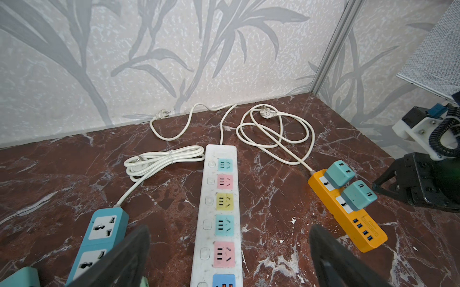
**If the robot exchanged the positions of the white power strip near (218, 264) and the teal plug near (358, 195), would the teal plug near (358, 195) appear on the right or left of the white power strip near (218, 264)?**
left

**An instruction says 'move ___ from the blue power strip near (106, 230) to reach the white power strip near (218, 264)' in the camera's view. Which word would make it wrong, right or left?**
left

**To list the teal plug near (358, 195) after the blue power strip near (106, 230) when naming things across the image from one edge to the other, which edge, left or right, do you begin at?**
left

**If you crop this photo from the top edge downward, is the teal plug near (358, 195) the last of the two to be cut away, compared with the white power strip near (218, 264)?**
no

